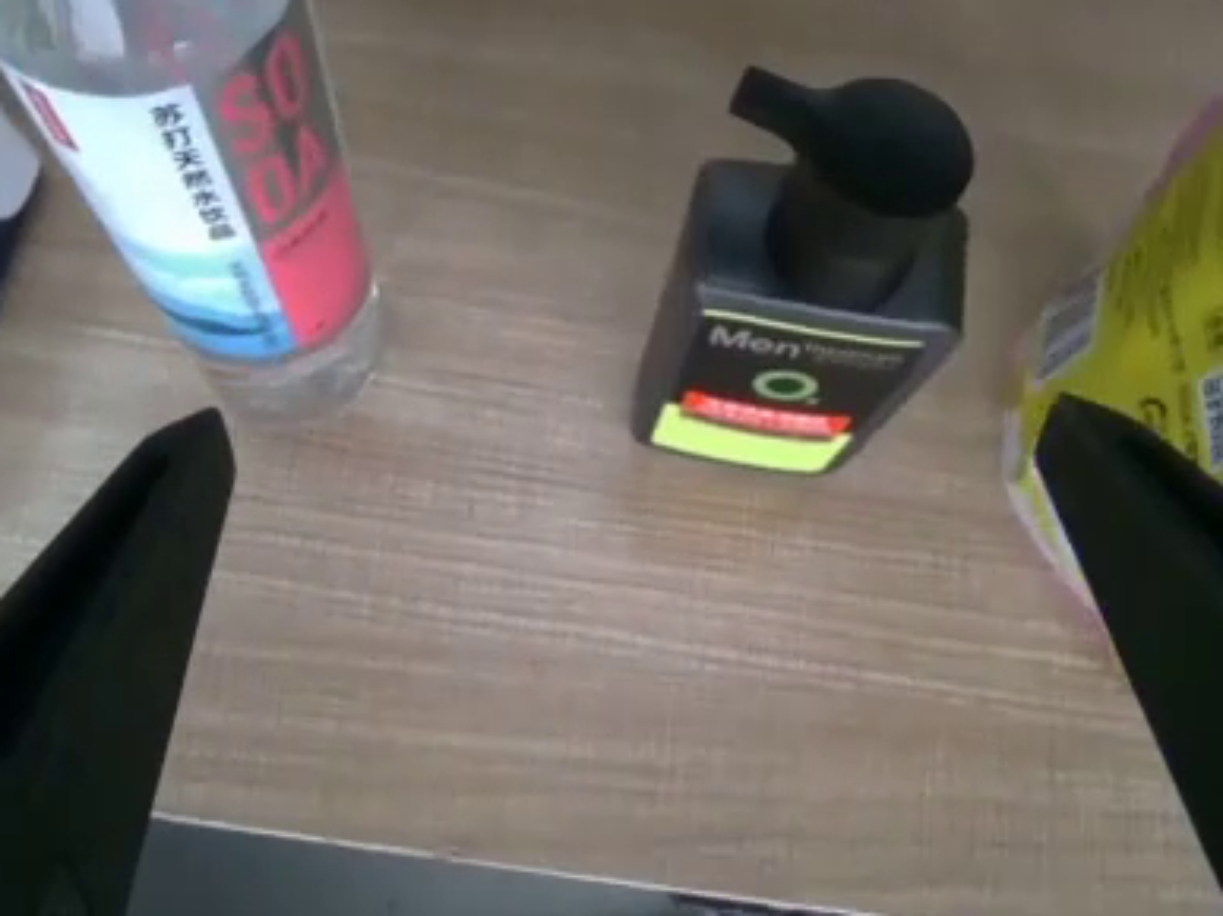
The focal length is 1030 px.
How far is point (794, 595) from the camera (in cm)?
30.0
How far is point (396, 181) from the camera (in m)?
0.337
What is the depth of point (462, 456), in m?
0.309
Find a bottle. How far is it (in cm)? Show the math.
Pixel: (816, 282)
Edge pixels: (683, 235), (962, 319)
Apparent size = √((962 − 683)² + (319 − 235)²) = 291 px
Actual size ≈ 6.0 cm
Depth = focal length × actual size ÷ apparent size = 1030 × 6.0 ÷ 291 = 21.2 cm
